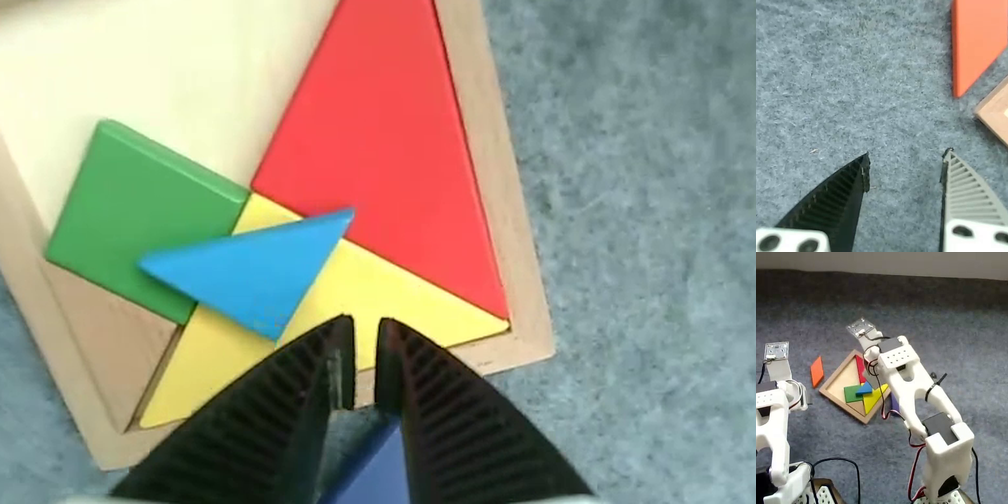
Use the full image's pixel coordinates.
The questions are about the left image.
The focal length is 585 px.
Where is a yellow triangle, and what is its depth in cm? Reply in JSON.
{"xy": [380, 301], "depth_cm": 13.8}
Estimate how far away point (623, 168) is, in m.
0.141
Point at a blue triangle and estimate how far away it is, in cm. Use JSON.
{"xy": [255, 270], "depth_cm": 13.0}
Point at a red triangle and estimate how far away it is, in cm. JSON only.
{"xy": [380, 133], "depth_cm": 12.7}
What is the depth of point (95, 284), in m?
0.137
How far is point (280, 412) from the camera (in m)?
0.094
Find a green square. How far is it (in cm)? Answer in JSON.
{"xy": [132, 216], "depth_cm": 13.1}
